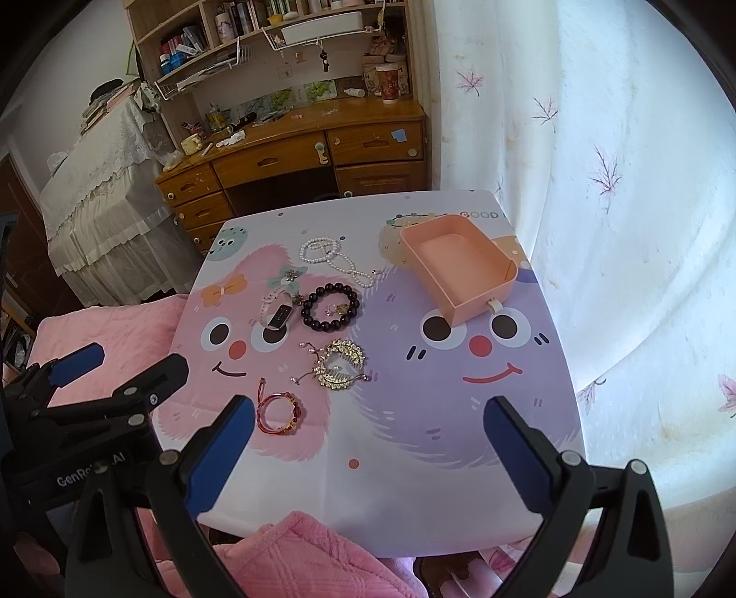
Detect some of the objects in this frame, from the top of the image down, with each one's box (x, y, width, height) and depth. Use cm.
red paper cup: [375, 63, 24, 41], 76.8 cm
wooden desk: [156, 98, 273, 154], 86.5 cm
pink plastic box: [400, 214, 118, 113], 44.0 cm
white pearl necklace: [300, 237, 75, 51], 51.3 cm
black bead bracelet: [301, 282, 59, 50], 40.7 cm
red braided bracelet: [256, 378, 46, 57], 36.0 cm

